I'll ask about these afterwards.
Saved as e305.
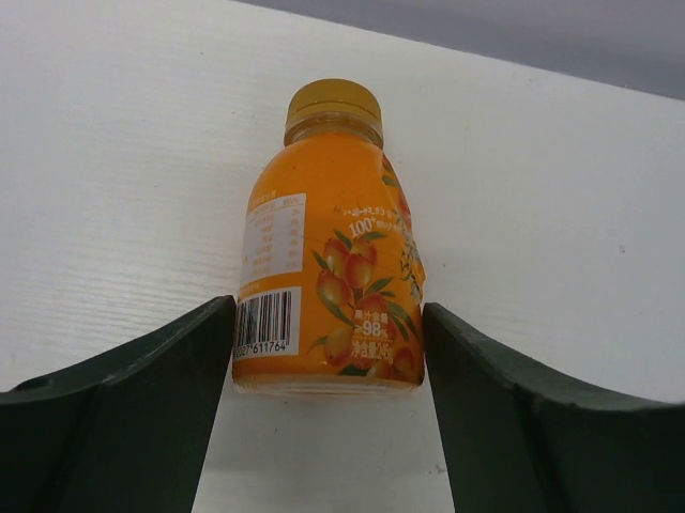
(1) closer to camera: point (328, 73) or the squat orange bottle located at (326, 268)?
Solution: That would be the squat orange bottle located at (326, 268).
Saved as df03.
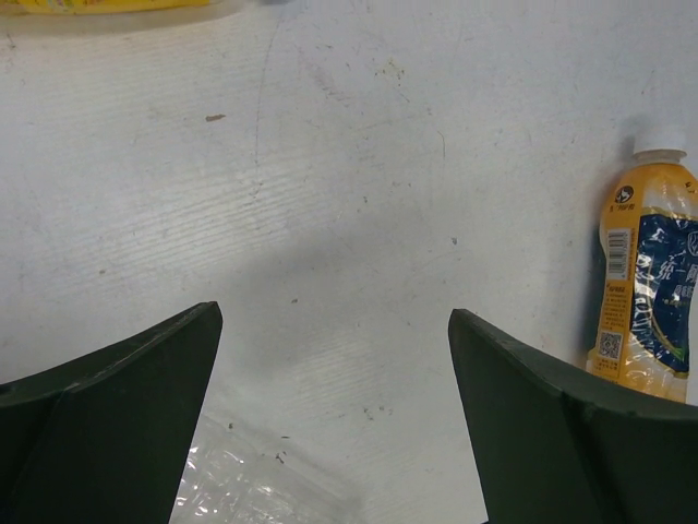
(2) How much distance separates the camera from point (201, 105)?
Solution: It's 0.276 m away.
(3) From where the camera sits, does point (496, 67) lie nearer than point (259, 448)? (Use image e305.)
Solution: No
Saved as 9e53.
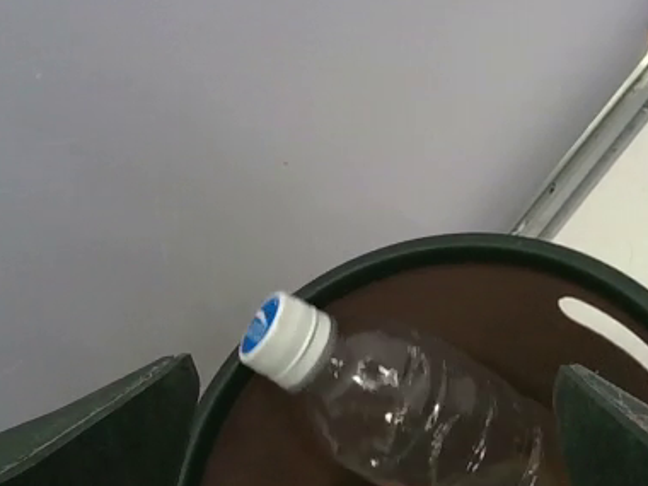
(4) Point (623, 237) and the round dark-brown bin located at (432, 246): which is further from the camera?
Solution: My answer is point (623, 237).
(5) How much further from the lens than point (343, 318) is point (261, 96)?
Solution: Roughly 0.069 m farther from the camera.
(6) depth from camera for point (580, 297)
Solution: Roughly 0.248 m.
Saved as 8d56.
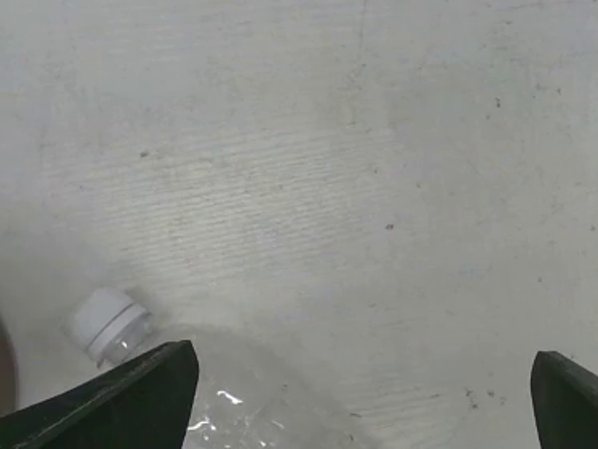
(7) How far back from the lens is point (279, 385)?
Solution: Approximately 0.313 m.
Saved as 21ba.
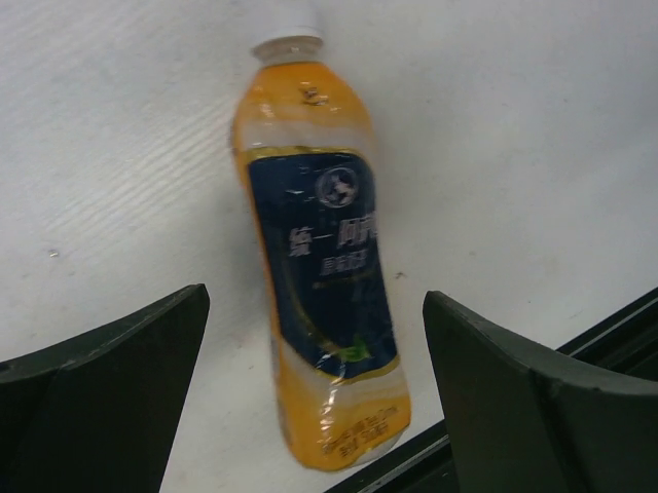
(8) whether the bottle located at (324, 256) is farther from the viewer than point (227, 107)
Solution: No
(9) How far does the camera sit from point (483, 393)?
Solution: Point (483, 393) sits about 0.093 m away.
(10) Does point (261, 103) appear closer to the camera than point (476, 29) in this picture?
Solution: Yes
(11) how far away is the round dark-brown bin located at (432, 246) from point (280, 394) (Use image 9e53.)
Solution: Close to 0.086 m.
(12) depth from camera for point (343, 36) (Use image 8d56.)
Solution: The camera is 0.325 m from point (343, 36).
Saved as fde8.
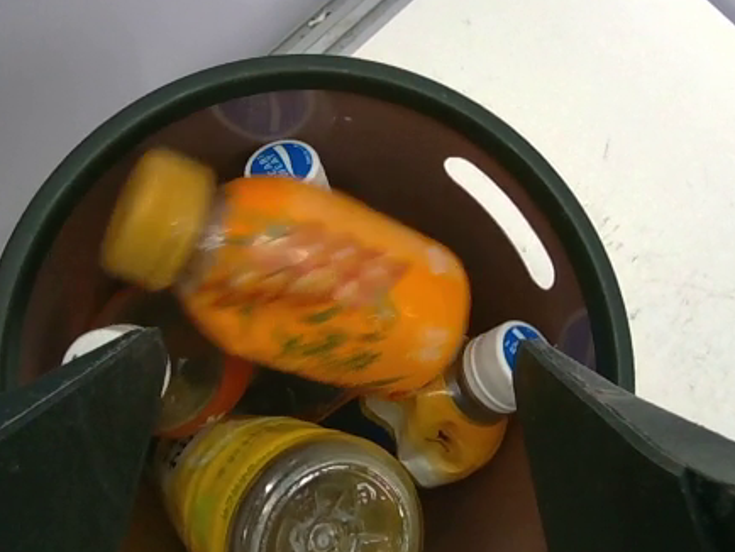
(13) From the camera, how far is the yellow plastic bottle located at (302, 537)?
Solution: I'd estimate 0.192 m.
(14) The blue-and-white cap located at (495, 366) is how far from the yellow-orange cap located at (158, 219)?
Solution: ~0.122 m
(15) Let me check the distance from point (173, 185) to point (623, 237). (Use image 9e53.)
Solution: About 0.358 m, straight-line.
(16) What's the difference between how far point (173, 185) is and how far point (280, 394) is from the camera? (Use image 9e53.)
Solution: Just about 0.056 m.
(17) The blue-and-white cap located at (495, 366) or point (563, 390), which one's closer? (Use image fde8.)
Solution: The closer one is point (563, 390).
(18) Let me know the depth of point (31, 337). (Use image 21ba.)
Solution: Approximately 0.218 m.
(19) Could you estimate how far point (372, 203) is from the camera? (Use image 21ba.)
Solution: 0.182 m from the camera.
